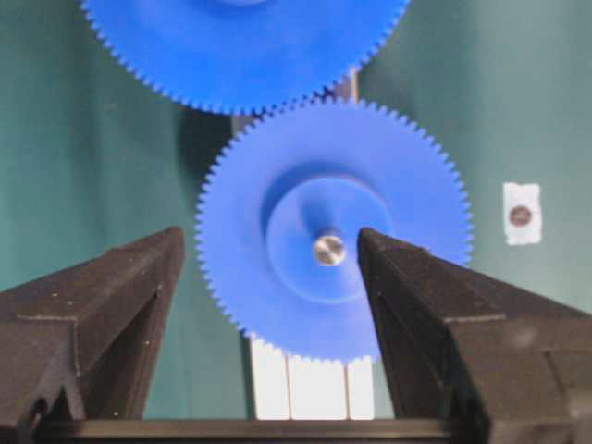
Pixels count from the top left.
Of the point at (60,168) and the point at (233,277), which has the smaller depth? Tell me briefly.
Closer: the point at (233,277)
